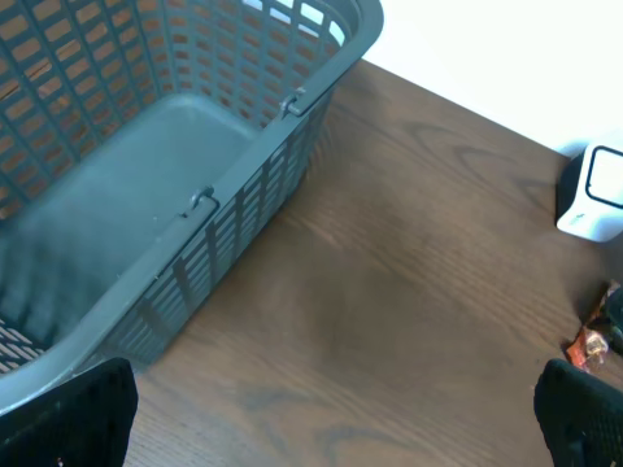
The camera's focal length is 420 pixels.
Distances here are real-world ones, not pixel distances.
Can you measure pixel [244, 44] to pixel [66, 208]? Tell me briefly.
roughly 11.1 in
What distance separates pixel [508, 292] from the camera? Tell me briefly.
The camera is 22.0 in from pixel [508, 292].
Camera-to-pixel [614, 57] range? Tell me briefly.
Close to 21.1 in.
